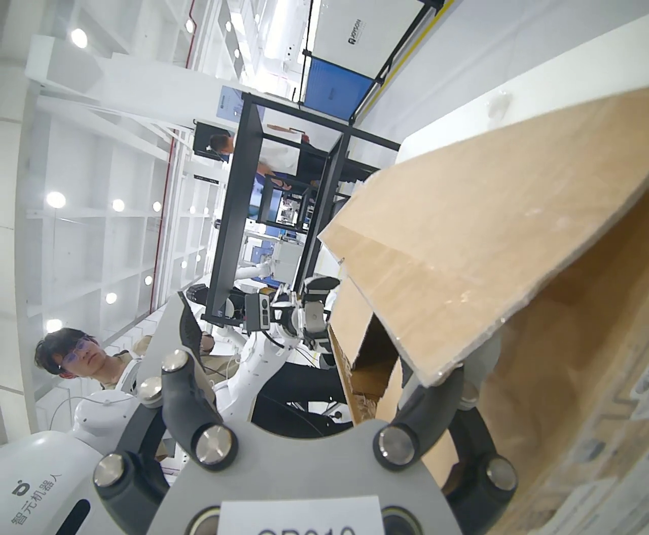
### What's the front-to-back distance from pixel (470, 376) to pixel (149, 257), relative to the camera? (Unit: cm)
579.3 cm

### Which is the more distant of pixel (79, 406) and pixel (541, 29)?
Pixel (541, 29)

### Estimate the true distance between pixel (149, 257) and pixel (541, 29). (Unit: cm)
710.9 cm

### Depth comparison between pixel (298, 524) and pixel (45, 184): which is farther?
Pixel (45, 184)

